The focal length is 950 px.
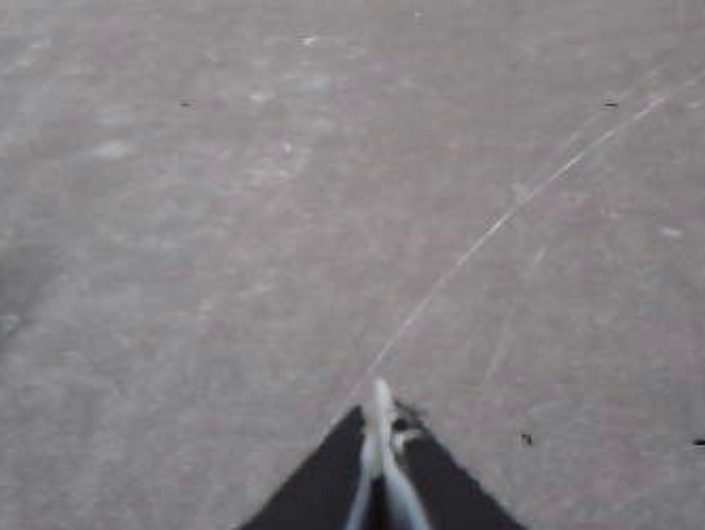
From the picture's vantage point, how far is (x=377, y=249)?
0.38 meters

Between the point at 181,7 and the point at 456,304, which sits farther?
the point at 181,7

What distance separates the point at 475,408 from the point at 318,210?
13.6 centimetres

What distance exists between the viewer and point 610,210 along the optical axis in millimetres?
396

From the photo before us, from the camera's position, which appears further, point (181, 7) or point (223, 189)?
point (181, 7)

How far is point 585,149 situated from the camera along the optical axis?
441 mm

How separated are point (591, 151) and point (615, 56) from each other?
116mm

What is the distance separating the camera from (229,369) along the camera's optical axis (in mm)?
327

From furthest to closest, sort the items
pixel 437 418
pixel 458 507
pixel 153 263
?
1. pixel 153 263
2. pixel 437 418
3. pixel 458 507

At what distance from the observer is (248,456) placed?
0.29 metres

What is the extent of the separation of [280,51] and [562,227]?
239 mm

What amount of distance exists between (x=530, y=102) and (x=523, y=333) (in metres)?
0.19

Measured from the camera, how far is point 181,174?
44.1 centimetres

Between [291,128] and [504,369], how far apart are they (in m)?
0.20

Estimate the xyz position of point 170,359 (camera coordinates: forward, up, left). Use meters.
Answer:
(0.333, -0.033, 0.063)

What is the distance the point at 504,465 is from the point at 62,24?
449 millimetres

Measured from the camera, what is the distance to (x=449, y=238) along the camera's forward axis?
386 mm

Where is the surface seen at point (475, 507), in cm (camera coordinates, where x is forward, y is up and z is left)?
(9.9, -2.5, -1.3)

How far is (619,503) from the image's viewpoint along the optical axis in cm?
27.0

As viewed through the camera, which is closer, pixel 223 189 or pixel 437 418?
pixel 437 418

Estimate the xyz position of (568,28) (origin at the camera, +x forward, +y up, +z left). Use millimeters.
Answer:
(565, 141, -129)

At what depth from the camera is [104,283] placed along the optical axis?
37.3 cm

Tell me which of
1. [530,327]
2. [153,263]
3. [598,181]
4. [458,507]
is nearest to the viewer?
[458,507]
